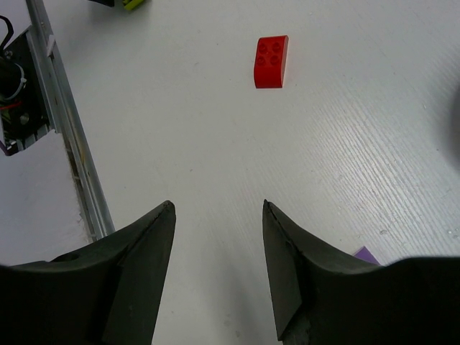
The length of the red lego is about 6.0 cm.
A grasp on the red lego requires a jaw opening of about 3.5 cm.
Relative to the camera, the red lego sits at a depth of 31.6 cm.
